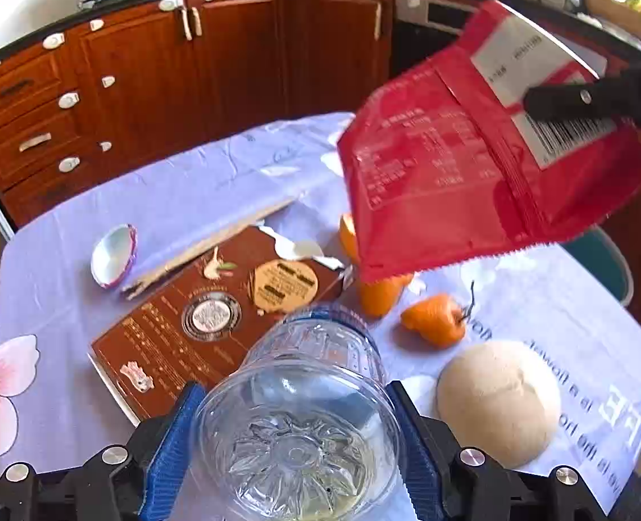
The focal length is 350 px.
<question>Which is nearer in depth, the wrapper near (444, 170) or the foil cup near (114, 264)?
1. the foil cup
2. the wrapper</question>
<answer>2</answer>
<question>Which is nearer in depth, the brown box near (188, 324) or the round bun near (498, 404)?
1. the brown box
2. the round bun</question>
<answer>2</answer>
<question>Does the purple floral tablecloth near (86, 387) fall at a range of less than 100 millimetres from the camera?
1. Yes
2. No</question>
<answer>2</answer>
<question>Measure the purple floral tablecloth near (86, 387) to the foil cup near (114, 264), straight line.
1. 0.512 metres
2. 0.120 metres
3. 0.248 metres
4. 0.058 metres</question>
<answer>2</answer>
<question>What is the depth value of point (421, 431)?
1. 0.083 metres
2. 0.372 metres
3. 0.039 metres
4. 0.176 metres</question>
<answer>1</answer>
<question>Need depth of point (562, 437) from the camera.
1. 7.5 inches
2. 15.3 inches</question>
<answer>1</answer>
